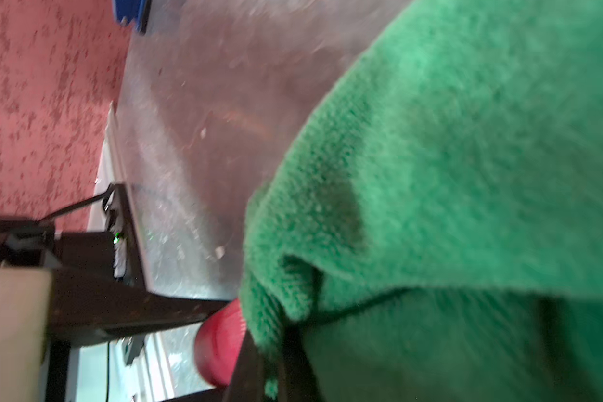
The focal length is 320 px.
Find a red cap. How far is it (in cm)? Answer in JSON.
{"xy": [217, 343], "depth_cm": 12.8}
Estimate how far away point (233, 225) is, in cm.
18.5
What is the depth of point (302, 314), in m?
0.082
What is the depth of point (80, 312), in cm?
12.3
